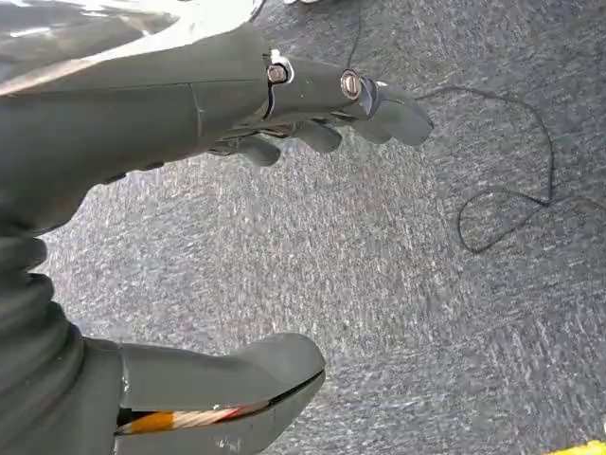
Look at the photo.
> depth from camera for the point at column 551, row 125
roughly 616 millimeters
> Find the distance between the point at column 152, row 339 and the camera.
roughly 838 millimeters
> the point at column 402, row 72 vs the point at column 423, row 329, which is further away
the point at column 402, row 72
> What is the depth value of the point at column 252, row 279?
roughly 777 millimeters
